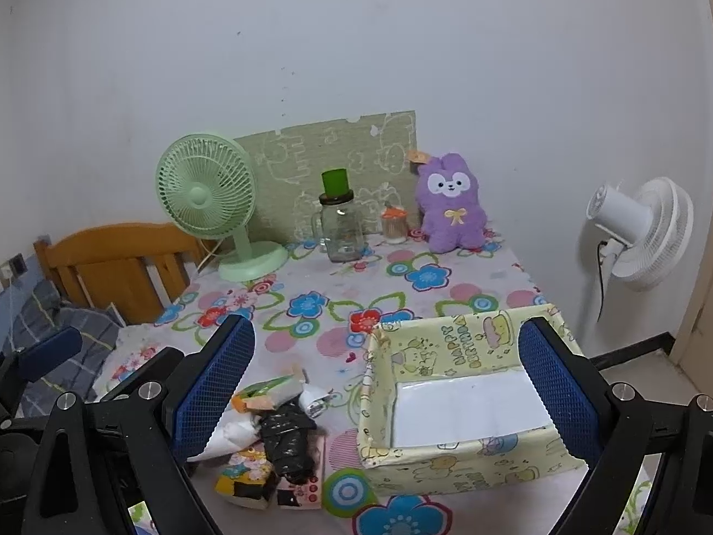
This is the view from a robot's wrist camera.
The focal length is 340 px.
Poking the white floor fan near [648, 226] so it drifts toward the purple plush rabbit: right or left side, as the camera sees it? Return JSON.
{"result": "right"}
In which direction, left or right, would the white floor fan near [648, 226] travel across the frame if it were brought toward the middle? Return JSON.
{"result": "left"}
If a crop mistakenly cut the green fan near [204, 179] out of the photo, which half was removed, left or right? Return JSON.
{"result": "left"}
Which way would a fan aimed from the green fan near [204, 179] at the purple plush rabbit push the air, right or left as seen by the camera? Return JSON.
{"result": "right"}
